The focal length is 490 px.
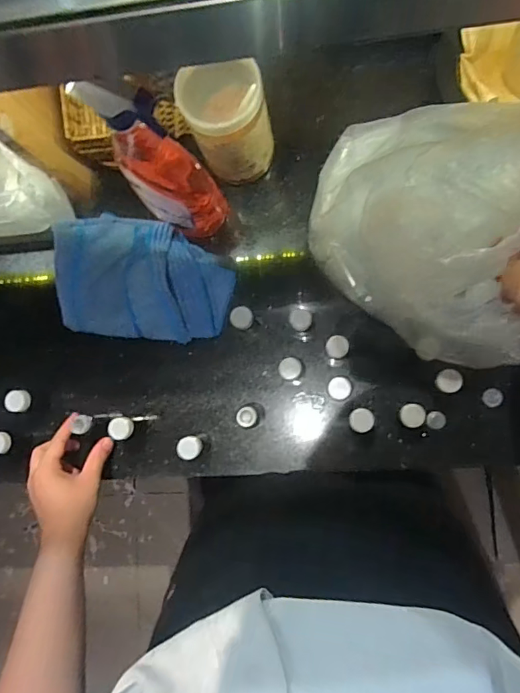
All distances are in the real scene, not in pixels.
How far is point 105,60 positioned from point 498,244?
1.626ft

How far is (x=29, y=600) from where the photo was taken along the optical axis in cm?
47.6

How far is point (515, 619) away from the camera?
0.52m

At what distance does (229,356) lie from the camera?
628 mm

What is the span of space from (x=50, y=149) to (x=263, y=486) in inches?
19.33

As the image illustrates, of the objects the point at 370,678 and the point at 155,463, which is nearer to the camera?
the point at 370,678

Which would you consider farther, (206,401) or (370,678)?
(206,401)

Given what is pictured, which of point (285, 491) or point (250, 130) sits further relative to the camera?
point (285, 491)

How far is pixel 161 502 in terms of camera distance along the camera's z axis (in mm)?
1508

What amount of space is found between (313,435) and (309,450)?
0.02m

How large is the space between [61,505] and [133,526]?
1.03m

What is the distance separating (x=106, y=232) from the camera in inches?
23.55

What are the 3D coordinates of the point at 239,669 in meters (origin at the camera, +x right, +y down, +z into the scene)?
(-0.012, 0.187, 0.286)

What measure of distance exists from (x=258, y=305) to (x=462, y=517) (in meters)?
0.35

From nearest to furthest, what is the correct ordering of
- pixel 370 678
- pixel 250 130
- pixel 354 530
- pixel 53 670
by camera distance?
pixel 370 678
pixel 53 670
pixel 250 130
pixel 354 530

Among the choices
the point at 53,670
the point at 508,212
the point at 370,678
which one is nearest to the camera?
the point at 370,678

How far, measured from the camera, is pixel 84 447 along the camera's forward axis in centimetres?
63.1

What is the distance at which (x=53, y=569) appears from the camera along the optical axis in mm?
499

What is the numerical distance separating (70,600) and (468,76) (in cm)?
73.4

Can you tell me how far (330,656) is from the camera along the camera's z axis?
0.27 metres

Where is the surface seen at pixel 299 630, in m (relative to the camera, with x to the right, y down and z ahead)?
(0.023, 0.166, 0.288)

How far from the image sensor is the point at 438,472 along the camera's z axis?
573 mm

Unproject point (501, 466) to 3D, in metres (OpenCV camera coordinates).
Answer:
(0.271, 0.135, 0.553)
